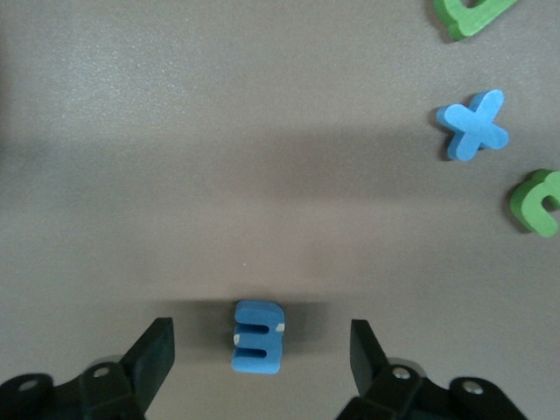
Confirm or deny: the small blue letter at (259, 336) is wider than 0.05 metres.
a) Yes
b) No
b
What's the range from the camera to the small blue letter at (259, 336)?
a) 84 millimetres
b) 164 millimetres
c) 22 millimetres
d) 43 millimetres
b
